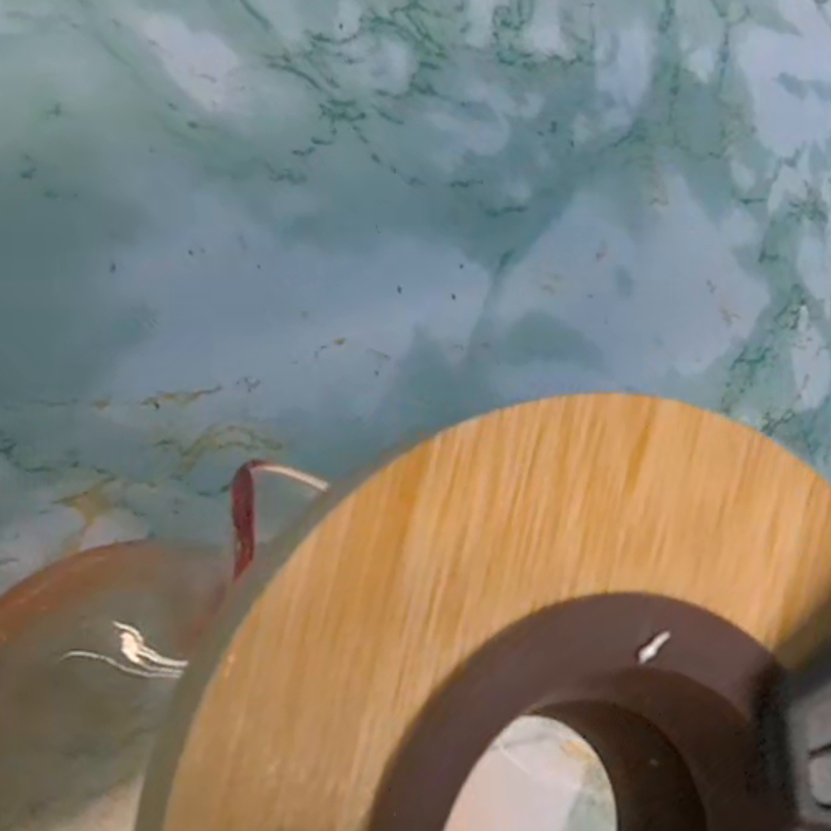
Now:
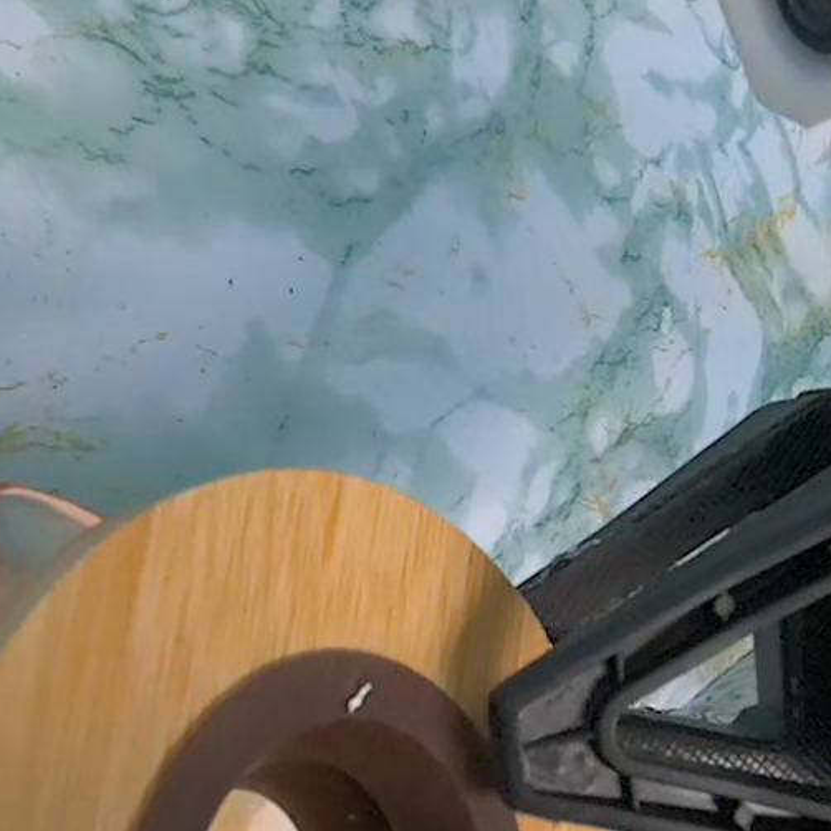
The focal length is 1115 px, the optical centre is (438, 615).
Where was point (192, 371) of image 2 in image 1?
[368, 373]
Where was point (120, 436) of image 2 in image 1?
[305, 434]
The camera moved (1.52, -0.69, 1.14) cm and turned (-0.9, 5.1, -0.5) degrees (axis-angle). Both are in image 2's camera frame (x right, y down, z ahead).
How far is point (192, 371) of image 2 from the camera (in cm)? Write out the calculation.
Match in image 1: (368, 373)
Lens distortion: small, but non-square pixels can throw off triangulation
Depth ~ 24.2 cm
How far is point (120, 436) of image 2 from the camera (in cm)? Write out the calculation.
Match in image 1: (305, 434)
Lens distortion: small, but non-square pixels can throw off triangulation
Depth ~ 22.8 cm
